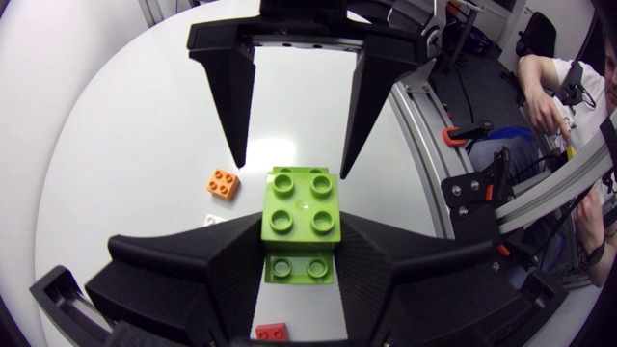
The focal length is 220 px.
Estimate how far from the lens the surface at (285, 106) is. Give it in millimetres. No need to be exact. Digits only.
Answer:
347
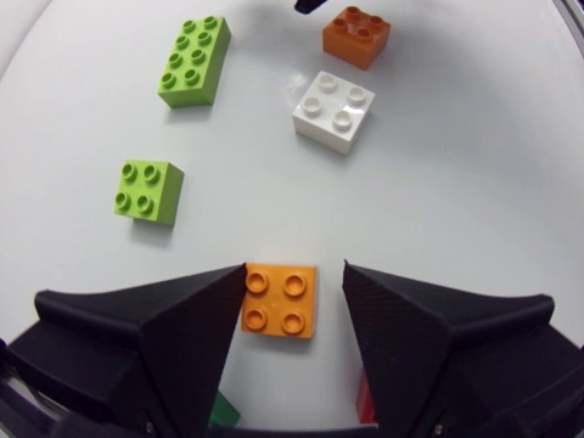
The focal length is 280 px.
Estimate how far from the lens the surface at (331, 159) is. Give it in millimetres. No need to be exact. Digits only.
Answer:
140
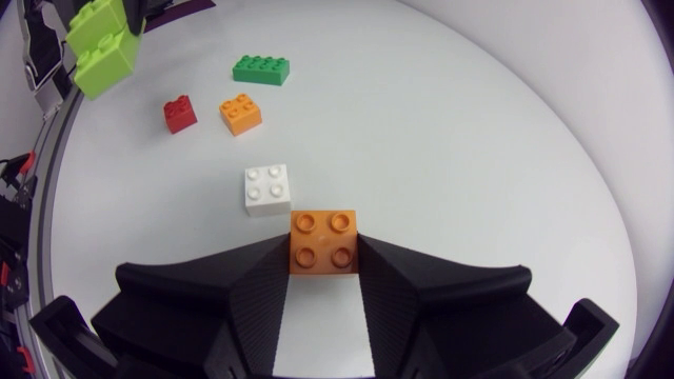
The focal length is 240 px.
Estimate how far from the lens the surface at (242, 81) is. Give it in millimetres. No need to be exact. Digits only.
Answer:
264
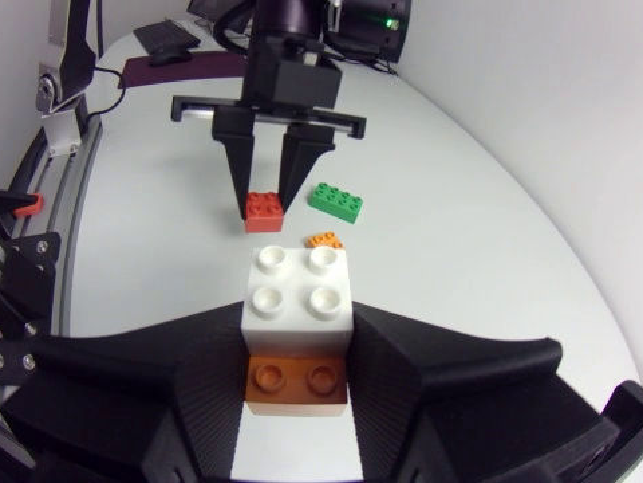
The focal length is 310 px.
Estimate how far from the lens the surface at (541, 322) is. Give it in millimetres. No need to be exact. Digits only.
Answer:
360
